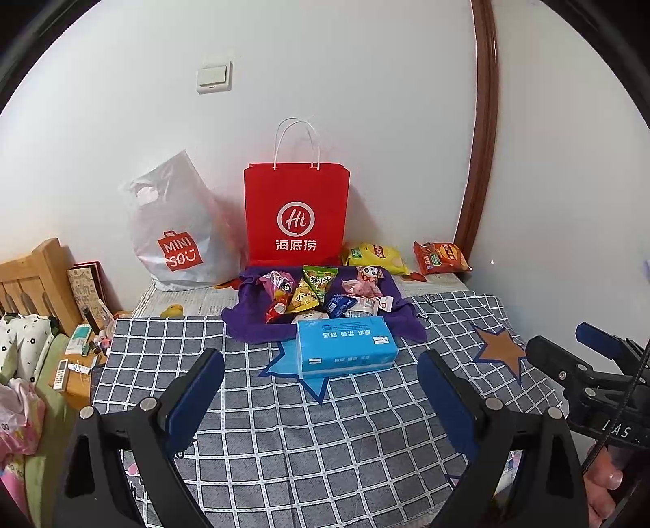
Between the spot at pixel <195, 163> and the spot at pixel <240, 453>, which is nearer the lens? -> The spot at pixel <240, 453> is the nearer one.
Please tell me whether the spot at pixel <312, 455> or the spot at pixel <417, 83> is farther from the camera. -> My answer is the spot at pixel <417, 83>.
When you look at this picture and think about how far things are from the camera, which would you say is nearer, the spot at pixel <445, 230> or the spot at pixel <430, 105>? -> The spot at pixel <430, 105> is nearer the lens.
